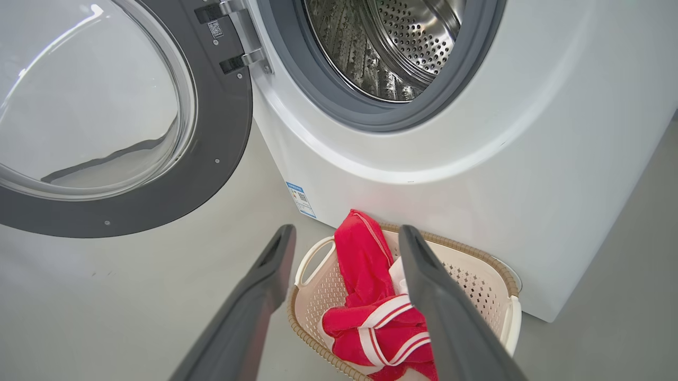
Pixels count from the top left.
What distance is the cream basket at (476, 280) from the camera at? Report lengths in cm.

39.9 cm

how far between the surface at (565, 322) and the washing machine at (476, 137)
Report lengths in cm.

35.6 cm

From where this photo was taken, how far away is the washing machine at (476, 137)? Report lengths in cm.

30.3 cm

